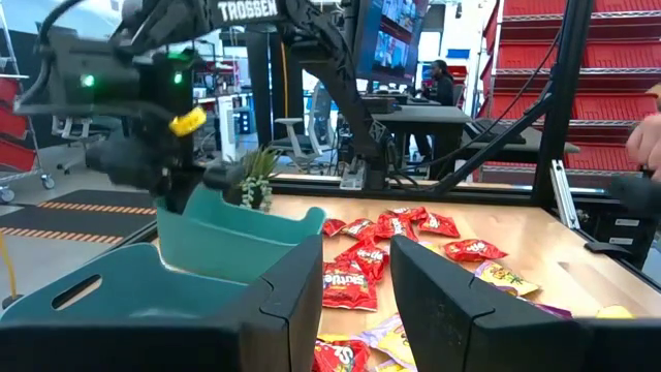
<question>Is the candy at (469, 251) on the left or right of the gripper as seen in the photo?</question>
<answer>right</answer>
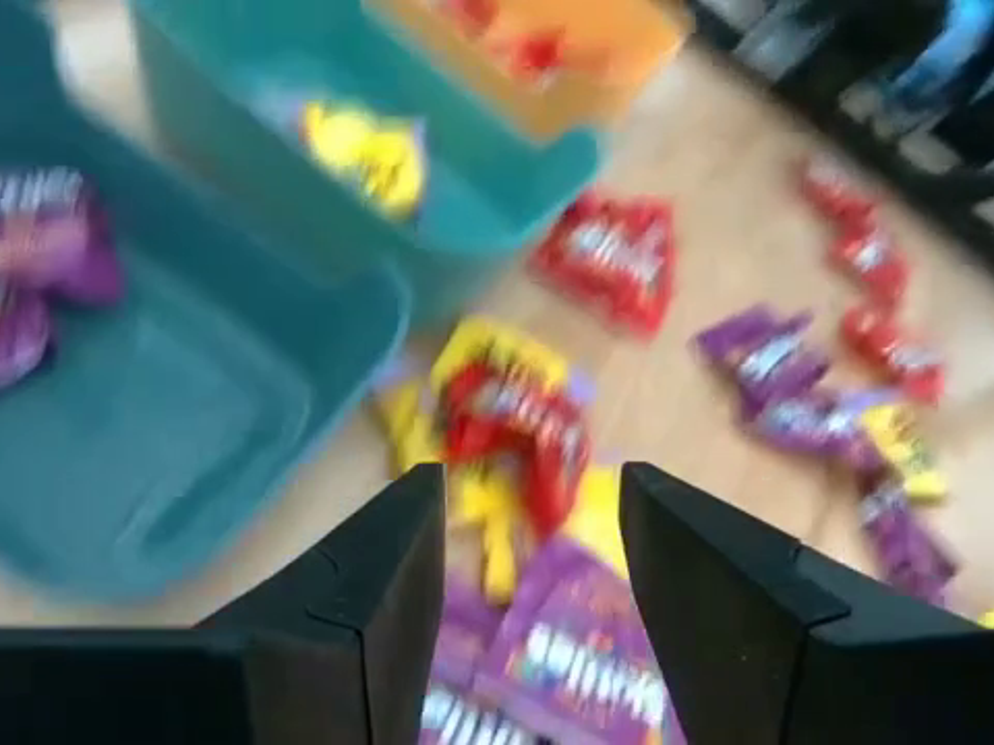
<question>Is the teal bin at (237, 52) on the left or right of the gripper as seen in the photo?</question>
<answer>left</answer>
